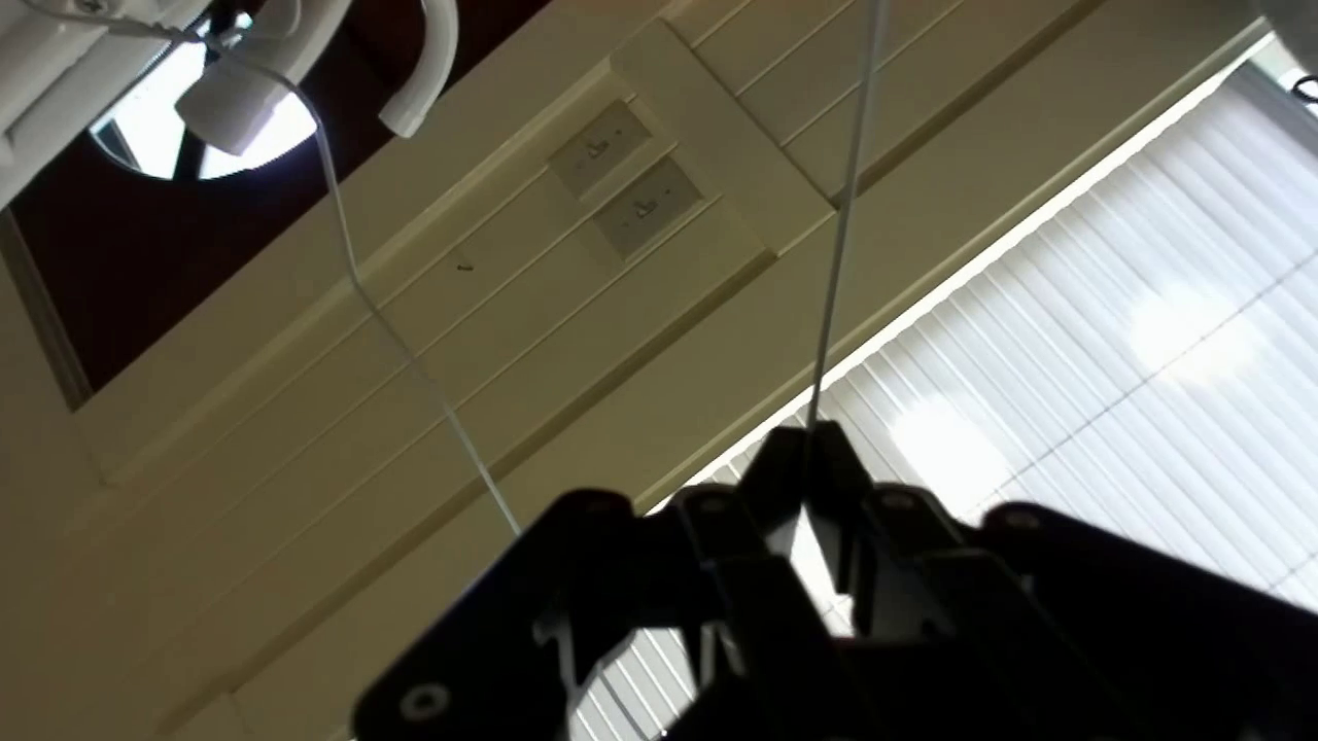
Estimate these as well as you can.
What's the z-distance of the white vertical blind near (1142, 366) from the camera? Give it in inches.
roughly 28.5 inches
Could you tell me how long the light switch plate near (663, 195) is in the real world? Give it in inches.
roughly 4.5 inches
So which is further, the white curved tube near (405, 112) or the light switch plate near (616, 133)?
the light switch plate
